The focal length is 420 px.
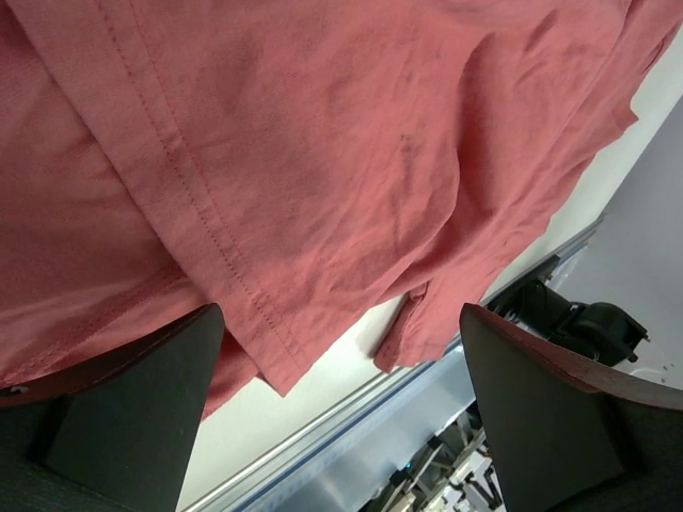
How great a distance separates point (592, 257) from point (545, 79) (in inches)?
28.02

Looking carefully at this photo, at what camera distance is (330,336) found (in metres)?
0.21

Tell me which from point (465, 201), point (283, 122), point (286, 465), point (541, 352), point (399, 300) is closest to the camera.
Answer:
point (541, 352)

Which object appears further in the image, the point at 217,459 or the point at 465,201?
the point at 217,459

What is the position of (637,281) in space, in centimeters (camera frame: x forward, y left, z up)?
(77.1, -54.6, -3.4)

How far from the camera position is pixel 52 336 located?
121 mm

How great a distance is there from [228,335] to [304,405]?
15.9cm

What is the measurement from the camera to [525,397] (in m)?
0.10

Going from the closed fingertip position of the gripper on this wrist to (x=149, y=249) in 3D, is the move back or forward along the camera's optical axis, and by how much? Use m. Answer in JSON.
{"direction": "back", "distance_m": 0.022}

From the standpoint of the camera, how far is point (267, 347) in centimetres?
18.0

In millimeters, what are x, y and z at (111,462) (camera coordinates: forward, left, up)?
(80, 45, -38)

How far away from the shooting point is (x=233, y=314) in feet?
0.52

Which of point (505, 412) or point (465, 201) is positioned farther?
point (465, 201)

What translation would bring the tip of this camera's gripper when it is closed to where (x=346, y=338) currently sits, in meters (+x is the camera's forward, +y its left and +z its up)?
(0.132, -0.003, -0.034)

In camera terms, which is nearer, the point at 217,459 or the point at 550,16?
the point at 550,16

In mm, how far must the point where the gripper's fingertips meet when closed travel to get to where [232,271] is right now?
41

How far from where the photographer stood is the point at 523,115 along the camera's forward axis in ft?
0.70

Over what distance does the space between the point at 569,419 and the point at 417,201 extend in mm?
133

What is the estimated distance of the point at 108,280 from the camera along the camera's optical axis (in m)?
0.12

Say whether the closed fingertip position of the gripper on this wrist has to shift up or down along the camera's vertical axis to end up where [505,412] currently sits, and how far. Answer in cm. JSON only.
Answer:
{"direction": "down", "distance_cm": 2.2}

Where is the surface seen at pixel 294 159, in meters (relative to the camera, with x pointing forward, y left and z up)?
(0.136, 0.016, 0.034)

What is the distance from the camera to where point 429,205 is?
20.1 centimetres

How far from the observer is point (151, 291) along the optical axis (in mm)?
137

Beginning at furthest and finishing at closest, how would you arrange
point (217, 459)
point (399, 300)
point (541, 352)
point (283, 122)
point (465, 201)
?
point (399, 300) > point (217, 459) > point (465, 201) > point (283, 122) > point (541, 352)

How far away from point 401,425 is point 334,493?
0.418 feet

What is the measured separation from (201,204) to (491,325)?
0.09m

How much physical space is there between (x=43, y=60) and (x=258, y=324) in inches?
4.41
